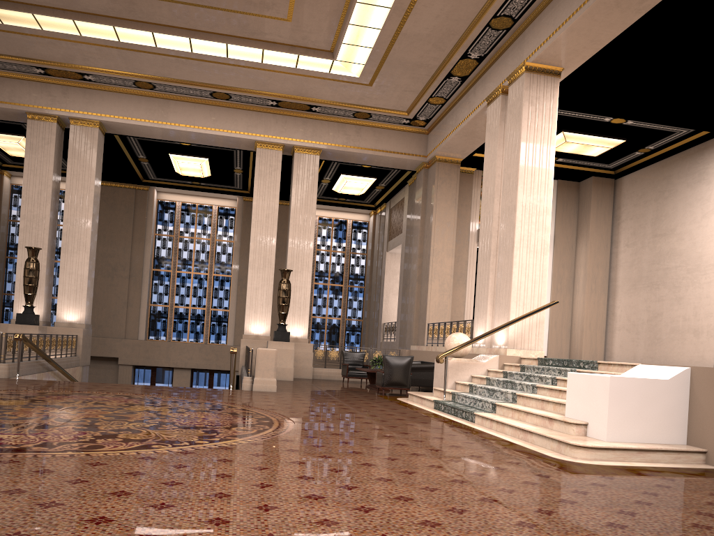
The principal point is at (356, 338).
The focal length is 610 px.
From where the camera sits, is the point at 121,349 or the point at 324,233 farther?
the point at 324,233

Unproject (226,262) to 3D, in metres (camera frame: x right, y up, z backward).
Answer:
(-5.06, 2.93, -23.78)

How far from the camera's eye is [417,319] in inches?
692

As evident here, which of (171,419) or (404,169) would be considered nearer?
(171,419)

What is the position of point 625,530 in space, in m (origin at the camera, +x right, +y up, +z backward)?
(1.52, -1.09, -3.48)

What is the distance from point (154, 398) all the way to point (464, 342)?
5.47 m

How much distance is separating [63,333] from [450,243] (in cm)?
1043

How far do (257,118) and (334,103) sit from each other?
2.15 meters

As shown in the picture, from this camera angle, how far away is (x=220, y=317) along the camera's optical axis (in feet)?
77.9

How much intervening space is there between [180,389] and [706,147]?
518 inches

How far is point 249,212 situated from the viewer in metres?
23.3

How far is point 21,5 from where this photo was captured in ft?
40.9

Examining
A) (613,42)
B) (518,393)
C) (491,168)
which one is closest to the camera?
(518,393)

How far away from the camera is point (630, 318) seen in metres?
16.9

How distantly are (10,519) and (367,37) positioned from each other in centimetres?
1213

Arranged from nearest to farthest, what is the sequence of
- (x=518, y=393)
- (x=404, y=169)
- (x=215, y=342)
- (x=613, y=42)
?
(x=518, y=393)
(x=613, y=42)
(x=404, y=169)
(x=215, y=342)

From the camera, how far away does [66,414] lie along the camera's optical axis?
22.1 ft

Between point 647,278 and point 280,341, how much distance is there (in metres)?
9.85

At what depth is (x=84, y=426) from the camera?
237 inches

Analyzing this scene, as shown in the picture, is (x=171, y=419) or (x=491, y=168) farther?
(x=491, y=168)

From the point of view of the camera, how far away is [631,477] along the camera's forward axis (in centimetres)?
513

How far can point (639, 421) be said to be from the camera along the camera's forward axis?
6294mm

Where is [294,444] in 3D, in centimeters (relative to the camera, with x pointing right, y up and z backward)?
(-58, -98, -568)
